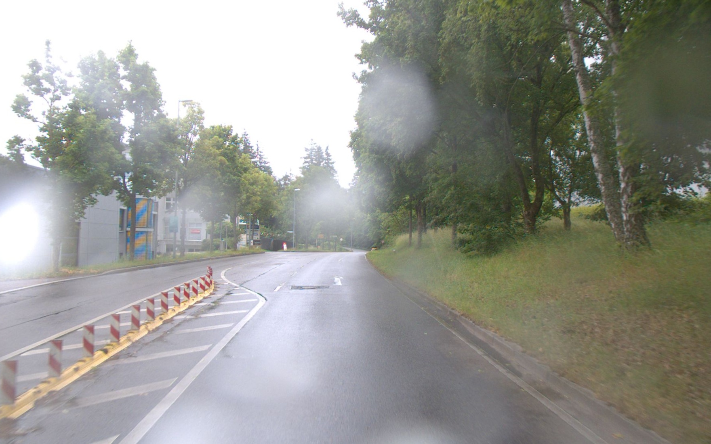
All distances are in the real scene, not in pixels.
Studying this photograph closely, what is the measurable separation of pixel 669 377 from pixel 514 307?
5.25 meters

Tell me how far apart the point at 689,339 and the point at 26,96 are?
832 inches

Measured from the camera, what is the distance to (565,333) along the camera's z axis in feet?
27.6

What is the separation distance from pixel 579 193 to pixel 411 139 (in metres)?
6.78

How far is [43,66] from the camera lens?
21780 mm

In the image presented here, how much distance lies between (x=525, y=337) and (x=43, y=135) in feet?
67.2

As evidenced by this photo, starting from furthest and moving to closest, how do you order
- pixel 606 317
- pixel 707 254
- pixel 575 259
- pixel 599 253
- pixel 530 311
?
pixel 599 253
pixel 575 259
pixel 707 254
pixel 530 311
pixel 606 317

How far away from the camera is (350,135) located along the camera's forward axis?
62.6 metres

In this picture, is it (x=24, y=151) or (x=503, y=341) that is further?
(x=24, y=151)

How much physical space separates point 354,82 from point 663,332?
49.3ft

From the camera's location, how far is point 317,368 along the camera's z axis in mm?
7509

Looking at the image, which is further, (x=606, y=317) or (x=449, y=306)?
(x=449, y=306)

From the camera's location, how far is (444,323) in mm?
11507

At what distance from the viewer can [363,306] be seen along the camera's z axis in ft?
45.7

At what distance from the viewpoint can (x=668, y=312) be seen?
337 inches

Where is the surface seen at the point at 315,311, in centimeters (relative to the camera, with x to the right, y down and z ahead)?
(-80, 168, 1291)

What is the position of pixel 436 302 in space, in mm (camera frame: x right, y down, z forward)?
(1690, 1598, 13659)

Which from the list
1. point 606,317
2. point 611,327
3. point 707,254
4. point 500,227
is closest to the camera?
point 611,327

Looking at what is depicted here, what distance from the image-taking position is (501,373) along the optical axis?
725 cm

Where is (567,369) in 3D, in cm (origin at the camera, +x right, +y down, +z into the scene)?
(218, 145, 671)

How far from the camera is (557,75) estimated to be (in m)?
21.1

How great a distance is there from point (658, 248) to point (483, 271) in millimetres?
4904

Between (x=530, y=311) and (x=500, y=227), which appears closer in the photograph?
(x=530, y=311)
